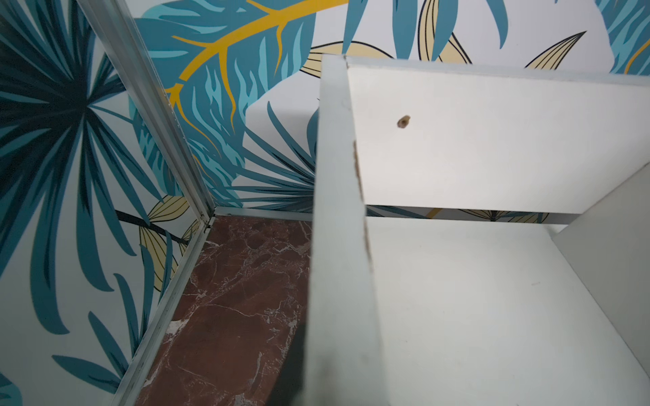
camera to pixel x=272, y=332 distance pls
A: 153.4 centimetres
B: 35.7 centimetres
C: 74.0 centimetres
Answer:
B: 35.7 centimetres
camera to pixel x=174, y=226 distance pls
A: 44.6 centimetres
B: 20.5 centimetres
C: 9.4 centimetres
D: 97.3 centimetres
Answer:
A: 44.6 centimetres
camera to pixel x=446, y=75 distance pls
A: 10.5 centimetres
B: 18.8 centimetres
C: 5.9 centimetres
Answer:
A: 10.5 centimetres
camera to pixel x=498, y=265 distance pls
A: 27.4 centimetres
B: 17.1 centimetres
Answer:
B: 17.1 centimetres
